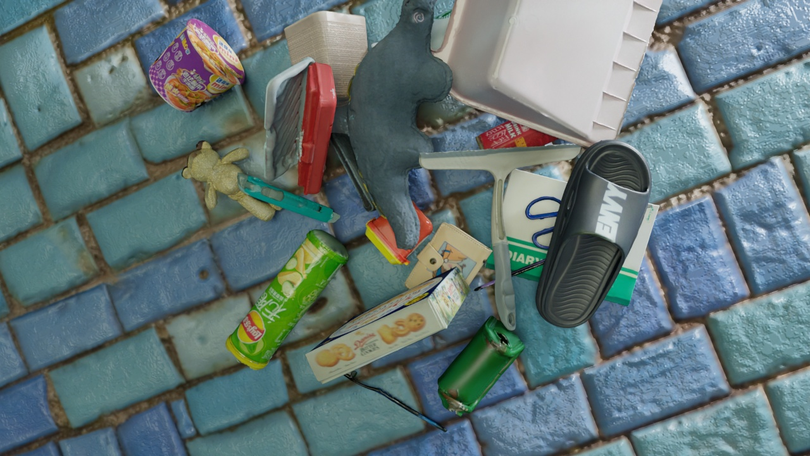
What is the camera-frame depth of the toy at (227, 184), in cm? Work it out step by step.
Edge pixels: (188, 157), (280, 209)
True size parallel to the image plane ≈ 15.8 cm
Size in pixels = √((280 − 188)² + (209 − 157)²) = 106 px
Focal length ≈ 580 px
Depth = focal length × true size ÷ size in pixels = 580 × 15.8 ÷ 106 = 86.5 cm
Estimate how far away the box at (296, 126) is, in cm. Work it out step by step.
Edge pixels: (324, 63), (305, 194)
True size parallel to the image plane ≈ 17.8 cm
Size in pixels = √((324 − 305)² + (194 − 63)²) = 132 px
Depth = focal length × true size ÷ size in pixels = 580 × 17.8 ÷ 132 = 78.2 cm
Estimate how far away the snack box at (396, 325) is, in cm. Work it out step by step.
Edge pixels: (310, 367), (468, 287)
True size parallel to the image plane ≈ 23.3 cm
Size in pixels = √((468 − 310)² + (367 − 287)²) = 177 px
Depth = focal length × true size ÷ size in pixels = 580 × 23.3 ÷ 177 = 76.4 cm
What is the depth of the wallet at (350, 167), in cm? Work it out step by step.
Edge pixels: (335, 132), (374, 210)
True size parallel to the image plane ≈ 12.3 cm
Size in pixels = √((374 − 335)² + (210 − 132)²) = 87 px
Depth = focal length × true size ÷ size in pixels = 580 × 12.3 ÷ 87 = 82.0 cm
